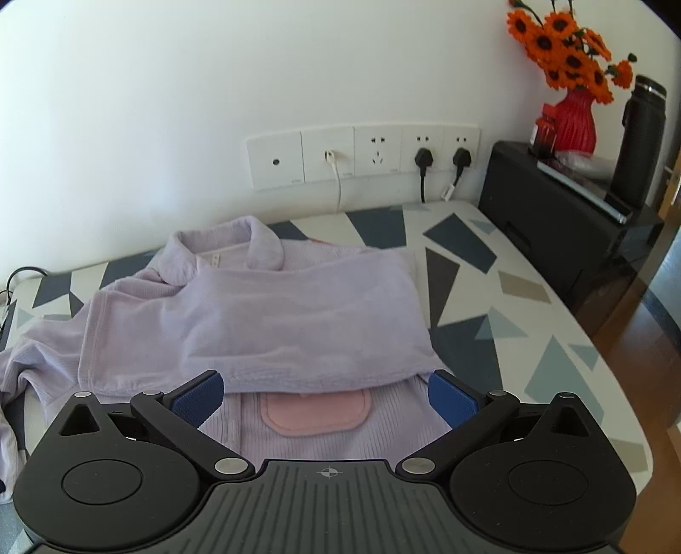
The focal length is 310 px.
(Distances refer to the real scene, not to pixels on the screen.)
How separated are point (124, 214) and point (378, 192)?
0.455m

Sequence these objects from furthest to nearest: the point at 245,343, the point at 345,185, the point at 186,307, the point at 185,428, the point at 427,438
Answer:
the point at 345,185 → the point at 186,307 → the point at 245,343 → the point at 427,438 → the point at 185,428

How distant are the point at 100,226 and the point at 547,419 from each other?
2.052 feet

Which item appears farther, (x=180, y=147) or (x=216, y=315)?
(x=180, y=147)

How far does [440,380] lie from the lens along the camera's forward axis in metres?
0.117

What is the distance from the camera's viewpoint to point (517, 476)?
47 mm

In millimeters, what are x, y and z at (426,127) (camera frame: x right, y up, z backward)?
(178, 295, -482)

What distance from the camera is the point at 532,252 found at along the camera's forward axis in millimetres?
464

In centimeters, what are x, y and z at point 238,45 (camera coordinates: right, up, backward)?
(-12.0, 35.2, -33.4)

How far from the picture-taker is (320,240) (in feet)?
1.650

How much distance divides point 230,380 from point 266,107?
0.383 metres

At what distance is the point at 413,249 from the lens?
479 millimetres

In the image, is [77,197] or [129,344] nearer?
[129,344]

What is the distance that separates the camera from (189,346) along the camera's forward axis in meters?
0.331

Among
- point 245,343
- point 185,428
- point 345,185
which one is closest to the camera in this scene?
point 185,428

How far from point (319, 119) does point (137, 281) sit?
36.7 centimetres

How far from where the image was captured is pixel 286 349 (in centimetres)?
33.2

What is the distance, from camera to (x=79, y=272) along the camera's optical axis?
1.576 ft

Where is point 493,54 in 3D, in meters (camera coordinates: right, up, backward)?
(0.306, 0.437, -0.391)

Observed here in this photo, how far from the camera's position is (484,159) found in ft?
1.783

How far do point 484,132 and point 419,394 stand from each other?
1.674 feet

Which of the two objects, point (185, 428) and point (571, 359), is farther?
point (571, 359)

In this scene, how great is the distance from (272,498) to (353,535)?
1.6cm
